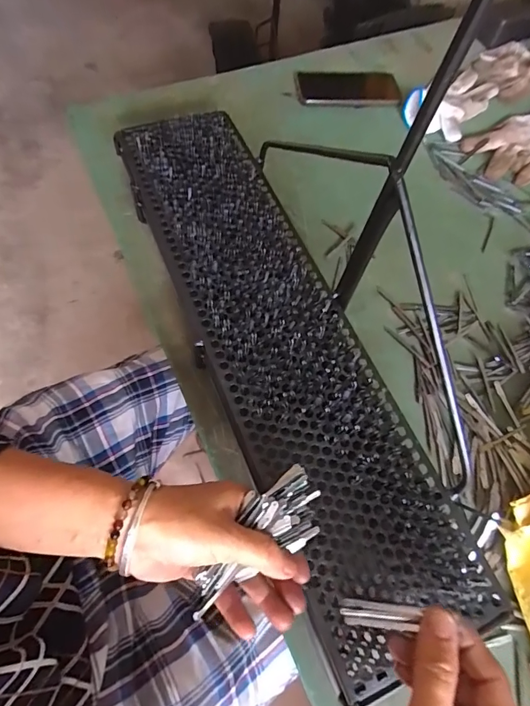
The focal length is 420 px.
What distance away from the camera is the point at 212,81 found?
0.667 metres

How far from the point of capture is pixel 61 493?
0.269m

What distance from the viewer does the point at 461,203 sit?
0.596 meters

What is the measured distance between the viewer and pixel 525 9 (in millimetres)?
713

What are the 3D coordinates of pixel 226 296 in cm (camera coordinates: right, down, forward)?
(-3.8, -5.6, 41.3)

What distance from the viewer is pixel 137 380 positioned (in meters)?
0.506

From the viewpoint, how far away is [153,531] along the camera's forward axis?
0.262 metres

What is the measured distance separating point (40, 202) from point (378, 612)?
4.891 ft

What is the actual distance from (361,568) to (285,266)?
0.913 feet

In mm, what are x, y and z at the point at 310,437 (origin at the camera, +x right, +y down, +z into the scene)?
(39, 73, 367)

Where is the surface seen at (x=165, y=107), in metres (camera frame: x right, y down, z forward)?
(-0.147, -0.365, 0.614)

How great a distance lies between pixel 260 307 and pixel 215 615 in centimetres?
30.3

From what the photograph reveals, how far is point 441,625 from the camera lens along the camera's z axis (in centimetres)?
24.5

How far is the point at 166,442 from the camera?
0.529 metres

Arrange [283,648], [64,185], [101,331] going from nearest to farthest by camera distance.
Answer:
[283,648]
[101,331]
[64,185]

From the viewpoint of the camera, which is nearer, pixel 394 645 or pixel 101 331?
pixel 394 645

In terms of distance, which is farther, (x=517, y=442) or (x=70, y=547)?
(x=517, y=442)

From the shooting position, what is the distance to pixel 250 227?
1.457ft

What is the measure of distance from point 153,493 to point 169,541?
0.101ft

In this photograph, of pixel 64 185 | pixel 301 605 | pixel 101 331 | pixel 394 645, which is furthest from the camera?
pixel 64 185

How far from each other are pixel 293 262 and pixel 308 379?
0.422 ft

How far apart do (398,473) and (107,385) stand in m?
0.335

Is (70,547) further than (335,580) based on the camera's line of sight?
No
